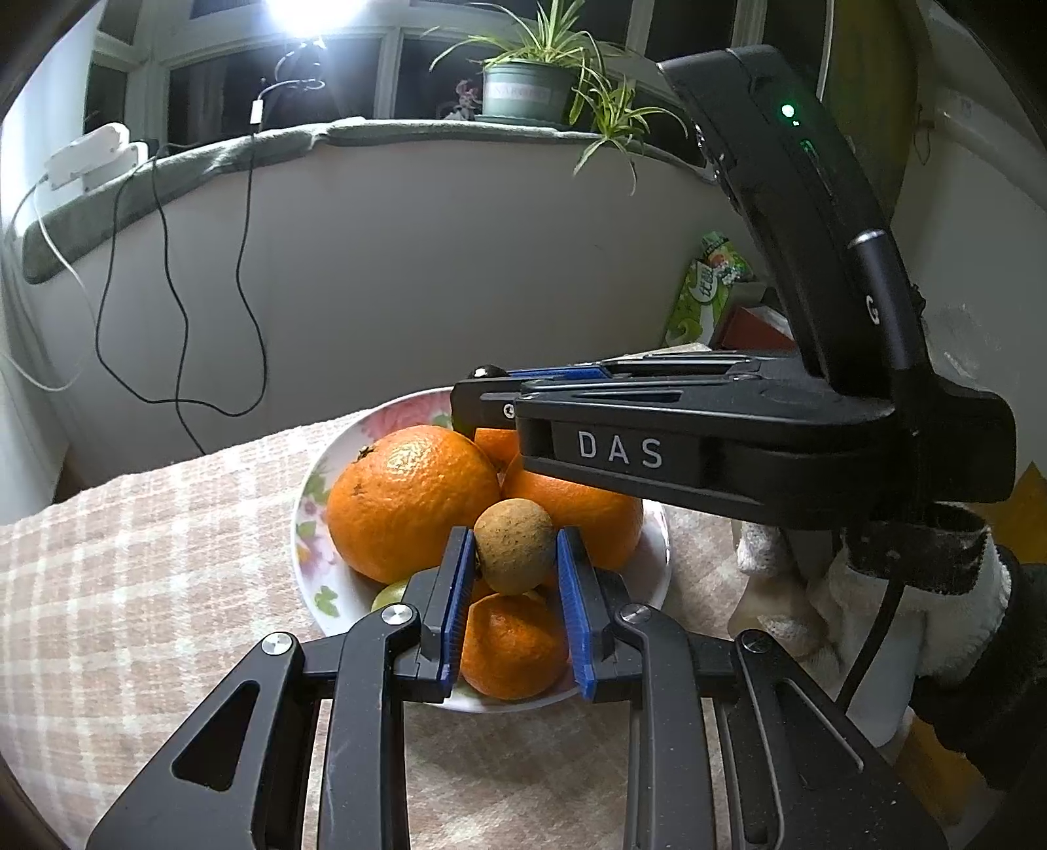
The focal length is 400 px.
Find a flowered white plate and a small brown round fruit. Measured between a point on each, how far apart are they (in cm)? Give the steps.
Flowered white plate: pixel (336, 594), depth ≈ 14.3 cm
Small brown round fruit: pixel (514, 532), depth ≈ 11.6 cm
Gap across the image ≈ 8.2 cm
Depth gap = 14.3 − 11.6 = 2.7 cm
Distance = √(gap across the image² + depth gap²) = √(8.2² + 2.7²) = 8.6 cm
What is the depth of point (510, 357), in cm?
68.5
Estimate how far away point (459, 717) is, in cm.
13.7
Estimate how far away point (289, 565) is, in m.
0.175
